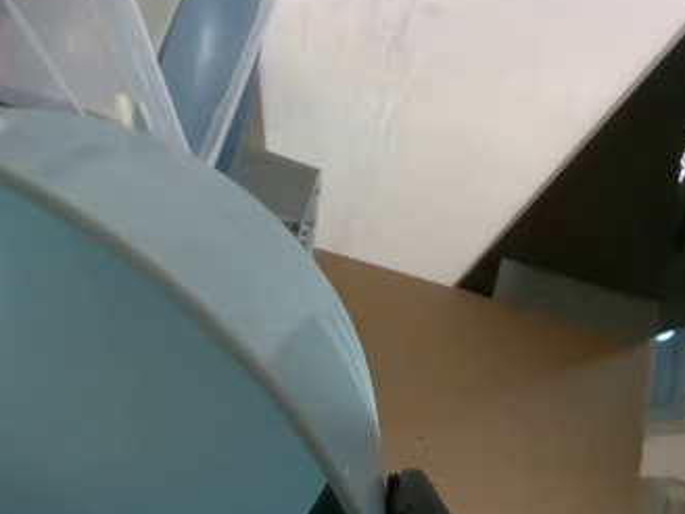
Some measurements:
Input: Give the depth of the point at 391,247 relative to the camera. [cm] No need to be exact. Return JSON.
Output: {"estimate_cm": 117}
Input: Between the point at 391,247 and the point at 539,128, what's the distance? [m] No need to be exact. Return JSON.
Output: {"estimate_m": 0.49}
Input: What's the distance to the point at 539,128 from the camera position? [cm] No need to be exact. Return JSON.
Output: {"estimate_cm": 71}
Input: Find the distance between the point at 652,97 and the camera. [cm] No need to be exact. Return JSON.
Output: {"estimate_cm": 61}
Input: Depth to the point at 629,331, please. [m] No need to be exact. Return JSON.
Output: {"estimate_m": 1.26}
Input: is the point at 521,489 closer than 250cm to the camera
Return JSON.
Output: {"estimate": true}
